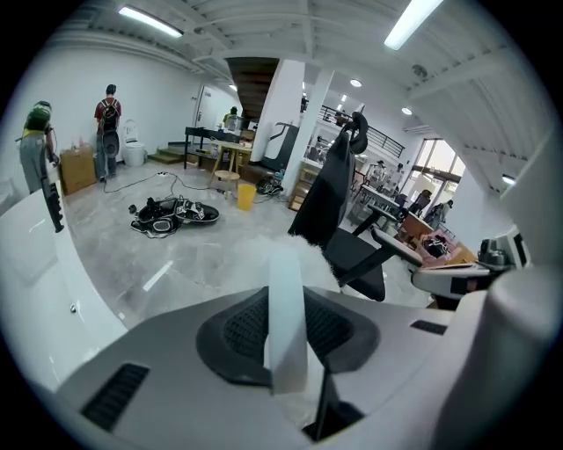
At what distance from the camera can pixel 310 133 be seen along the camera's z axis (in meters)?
1.820

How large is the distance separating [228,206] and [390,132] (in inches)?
275.66

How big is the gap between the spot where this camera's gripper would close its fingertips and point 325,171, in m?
0.469

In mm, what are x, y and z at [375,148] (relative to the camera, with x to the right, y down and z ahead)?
(3928, -3119, 4470)

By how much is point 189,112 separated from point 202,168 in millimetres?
1838

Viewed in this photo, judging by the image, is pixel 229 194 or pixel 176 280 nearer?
pixel 176 280

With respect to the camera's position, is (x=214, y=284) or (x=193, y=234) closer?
(x=214, y=284)

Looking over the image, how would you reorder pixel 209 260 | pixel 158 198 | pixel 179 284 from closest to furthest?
1. pixel 179 284
2. pixel 209 260
3. pixel 158 198

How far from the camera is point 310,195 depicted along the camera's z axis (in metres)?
0.524

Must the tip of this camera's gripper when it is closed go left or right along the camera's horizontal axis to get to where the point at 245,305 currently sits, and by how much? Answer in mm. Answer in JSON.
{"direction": "left", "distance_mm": 29}

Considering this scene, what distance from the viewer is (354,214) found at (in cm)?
245.4

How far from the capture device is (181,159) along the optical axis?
2.244 m

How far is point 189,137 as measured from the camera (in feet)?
9.030

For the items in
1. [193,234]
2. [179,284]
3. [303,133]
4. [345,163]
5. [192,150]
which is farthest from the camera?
[192,150]

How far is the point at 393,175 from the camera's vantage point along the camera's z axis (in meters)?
3.040

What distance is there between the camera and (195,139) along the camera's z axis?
287.3 cm

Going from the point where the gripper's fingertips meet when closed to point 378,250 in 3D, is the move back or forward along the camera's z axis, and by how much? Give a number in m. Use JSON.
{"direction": "forward", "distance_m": 0.334}

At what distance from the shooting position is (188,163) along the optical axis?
2.314m

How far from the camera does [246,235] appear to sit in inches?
50.00

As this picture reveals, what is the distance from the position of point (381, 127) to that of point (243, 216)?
267.38 inches

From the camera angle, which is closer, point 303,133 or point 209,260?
point 209,260

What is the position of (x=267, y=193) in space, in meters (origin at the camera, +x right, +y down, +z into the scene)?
(-0.216, -0.466, 2.127)

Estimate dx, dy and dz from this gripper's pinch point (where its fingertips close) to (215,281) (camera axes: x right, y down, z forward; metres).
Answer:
(-0.443, 0.343, 0.686)

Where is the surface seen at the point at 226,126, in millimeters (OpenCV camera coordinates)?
(-1281, -2266, 2599)

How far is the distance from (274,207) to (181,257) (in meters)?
1.335

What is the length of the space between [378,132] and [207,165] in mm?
6577

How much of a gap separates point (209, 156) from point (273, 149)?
1.195 m
